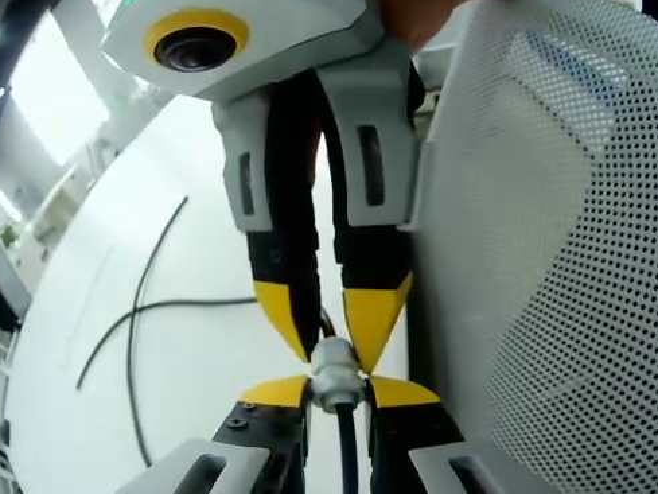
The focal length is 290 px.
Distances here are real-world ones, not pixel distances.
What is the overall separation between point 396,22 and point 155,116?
5.500 ft

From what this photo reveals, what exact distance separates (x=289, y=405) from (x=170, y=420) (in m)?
0.238

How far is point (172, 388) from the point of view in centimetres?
24.2

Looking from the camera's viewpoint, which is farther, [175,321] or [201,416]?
[175,321]

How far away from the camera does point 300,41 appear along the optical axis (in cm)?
6.4

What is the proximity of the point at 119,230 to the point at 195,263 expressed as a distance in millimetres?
341

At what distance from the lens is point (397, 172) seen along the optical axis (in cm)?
8.5

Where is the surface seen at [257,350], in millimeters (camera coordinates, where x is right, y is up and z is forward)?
(-66, -95, 244)

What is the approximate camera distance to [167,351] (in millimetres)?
273

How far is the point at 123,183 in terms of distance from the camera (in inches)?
27.96

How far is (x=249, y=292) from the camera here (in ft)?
0.943

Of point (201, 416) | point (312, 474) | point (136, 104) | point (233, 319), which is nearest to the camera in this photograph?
point (312, 474)

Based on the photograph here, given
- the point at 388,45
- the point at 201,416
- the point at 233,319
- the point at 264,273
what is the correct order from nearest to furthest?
the point at 388,45
the point at 264,273
the point at 201,416
the point at 233,319

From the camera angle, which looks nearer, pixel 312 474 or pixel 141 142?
pixel 312 474

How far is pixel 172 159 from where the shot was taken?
634mm

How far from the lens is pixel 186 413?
0.723ft

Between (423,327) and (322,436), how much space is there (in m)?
0.119

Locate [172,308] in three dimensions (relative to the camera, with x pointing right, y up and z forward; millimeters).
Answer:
(-194, -76, 311)

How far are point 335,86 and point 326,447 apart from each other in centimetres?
22.2

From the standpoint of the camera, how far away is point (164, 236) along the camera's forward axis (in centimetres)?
41.6

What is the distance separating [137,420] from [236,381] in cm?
15.4

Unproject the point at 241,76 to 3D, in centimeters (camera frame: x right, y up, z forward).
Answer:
(-2.9, 5.7, 7.9)
